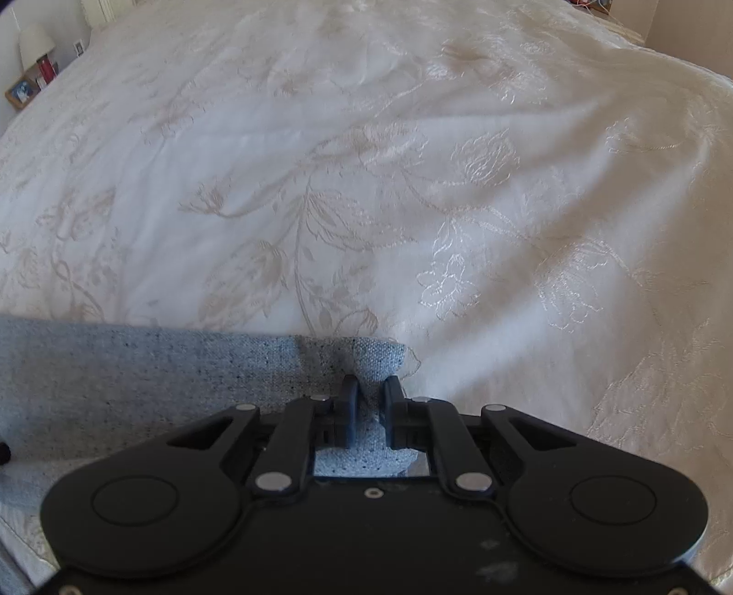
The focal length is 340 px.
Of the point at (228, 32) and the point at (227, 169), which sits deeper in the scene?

the point at (228, 32)

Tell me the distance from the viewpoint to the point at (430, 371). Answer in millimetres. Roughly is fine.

161 mm

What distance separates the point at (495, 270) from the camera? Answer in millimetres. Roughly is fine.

178 mm

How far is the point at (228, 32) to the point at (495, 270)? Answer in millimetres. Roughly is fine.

642 mm

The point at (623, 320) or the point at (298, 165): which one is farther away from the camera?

the point at (298, 165)

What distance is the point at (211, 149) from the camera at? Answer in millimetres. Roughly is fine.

250 mm

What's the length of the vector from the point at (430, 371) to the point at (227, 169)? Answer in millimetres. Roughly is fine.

213 mm

